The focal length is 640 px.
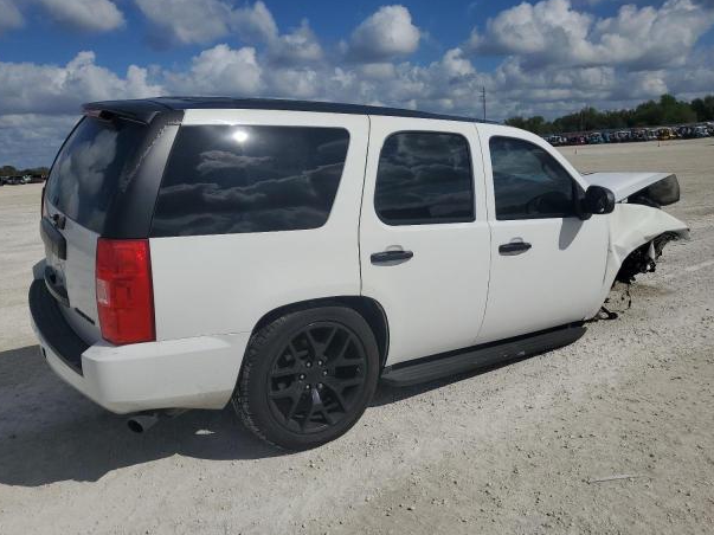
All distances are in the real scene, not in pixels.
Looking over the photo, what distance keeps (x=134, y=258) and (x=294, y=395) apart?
1.12 metres

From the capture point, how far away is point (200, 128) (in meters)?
3.09

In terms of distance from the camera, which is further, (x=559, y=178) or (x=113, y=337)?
(x=559, y=178)

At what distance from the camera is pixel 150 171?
9.77 feet

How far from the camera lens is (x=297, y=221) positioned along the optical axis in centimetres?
333

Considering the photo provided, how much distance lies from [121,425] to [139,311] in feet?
4.29

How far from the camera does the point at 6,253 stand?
11.0 metres

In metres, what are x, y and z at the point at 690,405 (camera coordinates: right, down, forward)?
(2.08, 0.86, 3.96)

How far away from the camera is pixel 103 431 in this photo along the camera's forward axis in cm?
386

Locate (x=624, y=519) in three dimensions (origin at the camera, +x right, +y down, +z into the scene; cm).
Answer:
(120, 113, 286)

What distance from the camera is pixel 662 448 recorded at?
3.46 m

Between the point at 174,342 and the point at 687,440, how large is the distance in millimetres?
2806

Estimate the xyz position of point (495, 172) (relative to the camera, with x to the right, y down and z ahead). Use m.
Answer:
(0.90, -0.62, 4.16)

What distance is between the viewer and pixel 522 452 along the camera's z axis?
3477 millimetres

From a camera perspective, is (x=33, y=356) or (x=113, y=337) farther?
(x=33, y=356)

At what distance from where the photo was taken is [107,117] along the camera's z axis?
133 inches

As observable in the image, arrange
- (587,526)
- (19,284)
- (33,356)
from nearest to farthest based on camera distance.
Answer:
1. (587,526)
2. (33,356)
3. (19,284)

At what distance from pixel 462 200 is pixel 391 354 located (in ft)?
3.46

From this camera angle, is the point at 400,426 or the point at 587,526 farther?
the point at 400,426

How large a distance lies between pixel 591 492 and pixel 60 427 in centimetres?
306

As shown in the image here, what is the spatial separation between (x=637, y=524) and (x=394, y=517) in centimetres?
108

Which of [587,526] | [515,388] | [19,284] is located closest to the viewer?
[587,526]

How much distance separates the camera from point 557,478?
126 inches
